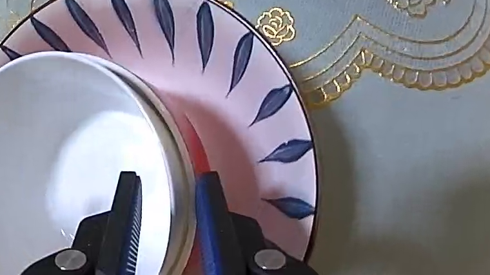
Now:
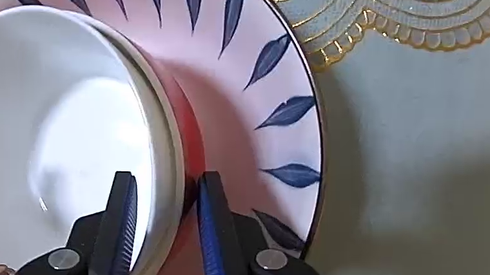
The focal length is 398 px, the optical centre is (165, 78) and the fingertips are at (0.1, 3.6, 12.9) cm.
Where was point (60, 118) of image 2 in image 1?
[77, 147]
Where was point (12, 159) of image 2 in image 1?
[31, 186]
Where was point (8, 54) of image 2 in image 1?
[32, 93]
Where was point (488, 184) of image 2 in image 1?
[475, 213]
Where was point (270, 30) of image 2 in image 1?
[275, 79]
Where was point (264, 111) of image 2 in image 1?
[267, 147]
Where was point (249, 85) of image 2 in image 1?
[254, 123]
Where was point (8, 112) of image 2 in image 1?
[29, 144]
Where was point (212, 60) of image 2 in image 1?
[220, 98]
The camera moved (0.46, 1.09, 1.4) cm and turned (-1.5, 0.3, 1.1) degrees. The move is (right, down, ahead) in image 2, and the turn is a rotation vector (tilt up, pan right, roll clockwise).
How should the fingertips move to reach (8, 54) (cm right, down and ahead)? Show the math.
Match in image 1: (32, 93)
Lens distortion: too large to triangulate
Depth ≈ 13.5 cm
Right of the camera ≈ -5.6 cm
Down from the camera ≈ -0.9 cm
From the fingertips = (right, down, depth) - fingertips = (-5.6, -0.9, 13.5) - (0.1, 3.6, 12.9) = (-5.7, -4.5, 0.6) cm
Between the fingers? no
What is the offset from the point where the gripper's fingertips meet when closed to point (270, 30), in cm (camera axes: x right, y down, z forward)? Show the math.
Match in image 1: (275, 79)
Lens distortion: small
Corrected for the turn = (275, 79) rotated by (1.5, -0.3, -1.1) degrees = (273, 66)
Shift in y = 66 - 30 = 36 px
Pixels from centre = 66 - 78 = -12 px
Depth = (focal length * move down - pixels from centre * move ahead) / shift = (398 * 1.09 - (-12) * 1.4) / 36 = (433.82 - (-16.8)) / 36 = 450.62 / 36 = 12.5 cm
Right of the camera = (x - centre x) * depth / focal length = (270 - 165) * 12.5 / 398 = 3.3 cm
Down from the camera = (y - centre y) * depth / focal length = (30 - 78) * 12.5 / 398 = -1.5 cm
From the fingertips = (right, down, depth) - fingertips = (3.3, -1.5, 12.5) - (0.1, 3.6, 12.9) = (3.2, -5.1, -0.4) cm
Between the fingers? no
